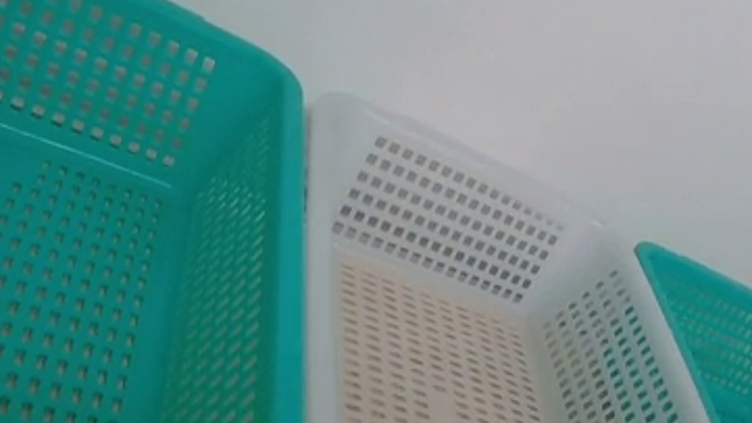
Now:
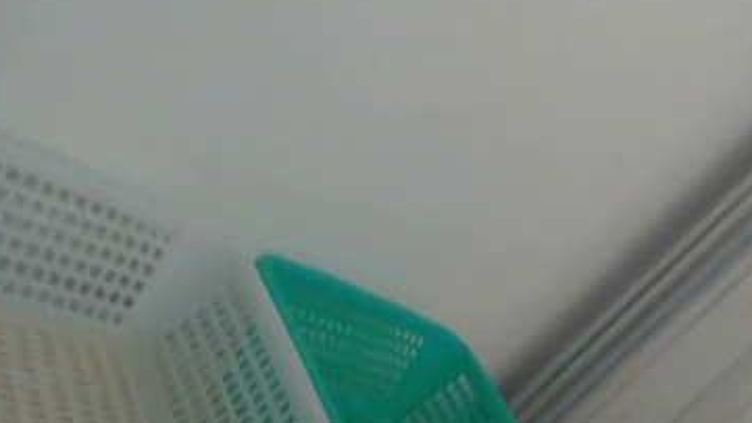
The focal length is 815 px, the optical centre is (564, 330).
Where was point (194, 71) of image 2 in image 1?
[588, 75]
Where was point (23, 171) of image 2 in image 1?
[454, 169]
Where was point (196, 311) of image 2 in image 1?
[582, 293]
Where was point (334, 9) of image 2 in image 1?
[715, 4]
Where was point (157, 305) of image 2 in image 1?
[550, 286]
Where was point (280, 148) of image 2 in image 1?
[659, 144]
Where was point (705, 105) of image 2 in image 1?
out of view
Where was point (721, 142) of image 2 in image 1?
out of view
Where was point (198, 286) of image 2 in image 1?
[585, 270]
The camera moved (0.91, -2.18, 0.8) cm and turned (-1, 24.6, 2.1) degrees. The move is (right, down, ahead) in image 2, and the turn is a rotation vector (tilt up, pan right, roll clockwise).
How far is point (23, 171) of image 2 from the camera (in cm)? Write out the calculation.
Match in image 1: (454, 169)
Lens distortion: too large to triangulate
Depth by eye ≈ 49.0 cm
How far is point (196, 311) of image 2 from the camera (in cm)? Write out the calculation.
Match in image 1: (582, 293)
Lens distortion: small
With the camera's turn undone = (582, 293) rotated by (1, -24.6, -2.1) degrees = (210, 281)
Shift in y = 281 - 311 = -30 px
Pixels from centre = 281 - 330 = -49 px
Depth = (focal length * move down - pixels from centre * move ahead) / shift = (815 * (-2.18) - (-49) * 0.8) / (-30) = (-1776.7 - (-39.2)) / (-30) = -1737.5 / (-30) = 57.9 cm
